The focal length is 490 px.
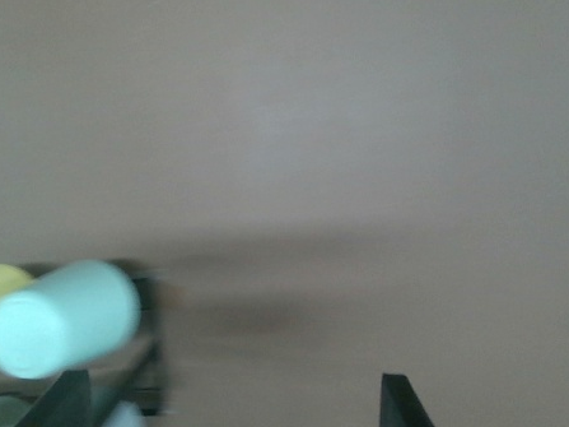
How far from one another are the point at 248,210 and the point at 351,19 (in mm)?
199

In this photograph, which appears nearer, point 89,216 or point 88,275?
point 88,275

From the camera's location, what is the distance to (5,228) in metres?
0.464

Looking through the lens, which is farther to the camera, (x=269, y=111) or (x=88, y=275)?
(x=269, y=111)

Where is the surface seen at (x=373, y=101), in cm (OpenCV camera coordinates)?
(8.2, -10.3, 45.3)

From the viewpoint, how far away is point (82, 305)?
1.094 feet

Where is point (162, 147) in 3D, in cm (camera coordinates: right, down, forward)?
(-11.4, -6.2, 45.7)

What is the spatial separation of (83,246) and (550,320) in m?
0.449

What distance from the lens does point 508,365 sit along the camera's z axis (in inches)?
18.65

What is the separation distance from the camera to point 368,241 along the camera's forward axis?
46.4cm

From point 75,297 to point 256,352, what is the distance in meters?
0.197

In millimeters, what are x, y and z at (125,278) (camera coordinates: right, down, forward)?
(-152, 62, 468)

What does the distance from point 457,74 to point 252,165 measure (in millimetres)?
205

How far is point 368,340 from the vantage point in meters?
0.473

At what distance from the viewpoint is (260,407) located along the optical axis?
18.85 inches

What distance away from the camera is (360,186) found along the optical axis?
0.460m

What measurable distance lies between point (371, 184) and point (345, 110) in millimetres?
72

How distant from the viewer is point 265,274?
468 millimetres

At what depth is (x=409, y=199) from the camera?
0.461 metres

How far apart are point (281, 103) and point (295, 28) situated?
2.73 inches
